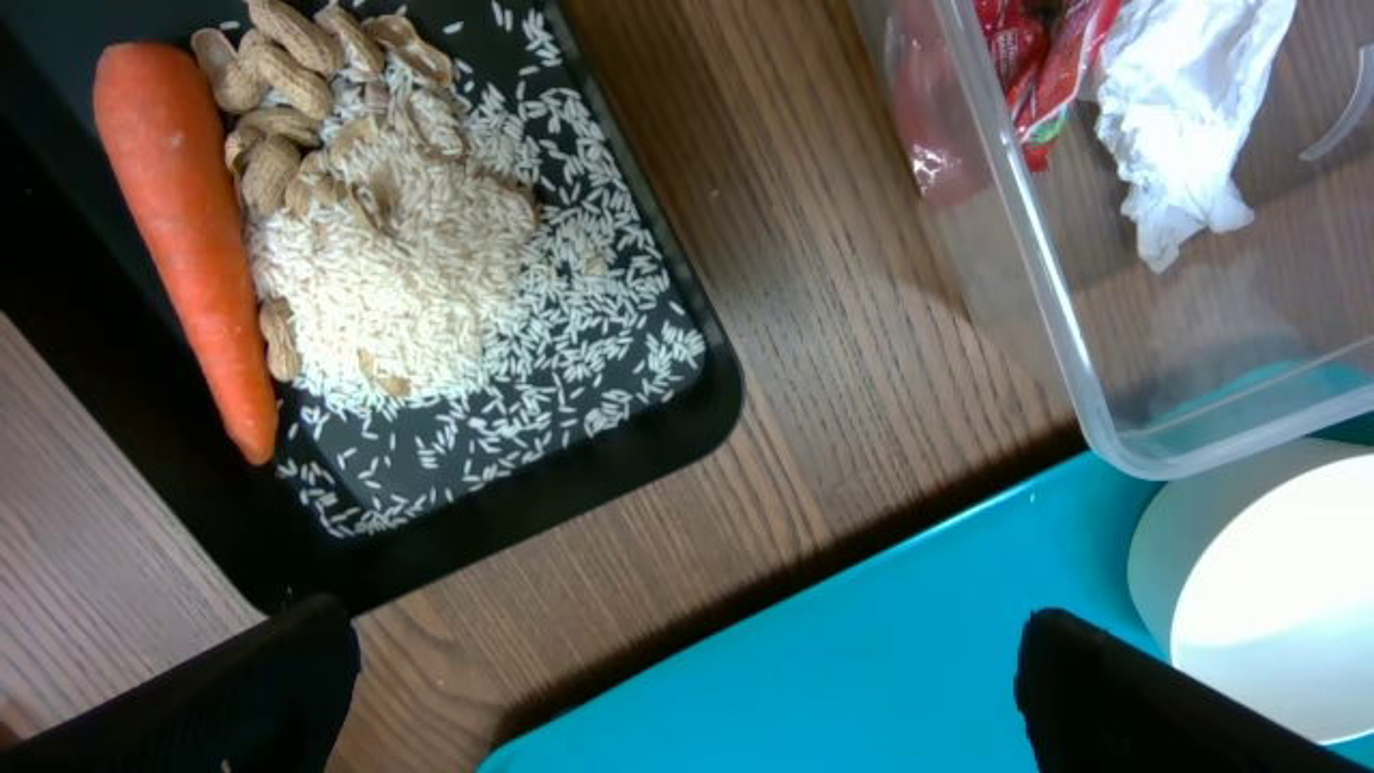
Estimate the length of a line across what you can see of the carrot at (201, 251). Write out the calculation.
Actual size ≈ 13.3 cm
Endpoints: (132, 44), (270, 457)
Size in the image = √((270 - 132)² + (457 - 44)²) = 435 px
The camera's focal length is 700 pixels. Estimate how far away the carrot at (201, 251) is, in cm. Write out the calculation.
Distance from the camera = focal length · actual size / size in the image = 700 · 13.3 / 435 = 21.4 cm
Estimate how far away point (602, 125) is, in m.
0.228
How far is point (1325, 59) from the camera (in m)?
0.233
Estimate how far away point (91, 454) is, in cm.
26.2
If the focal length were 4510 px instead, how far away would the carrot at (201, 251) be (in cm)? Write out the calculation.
Distance from the camera = focal length · actual size / size in the image = 4510 · 13.3 / 435 = 137.9 cm
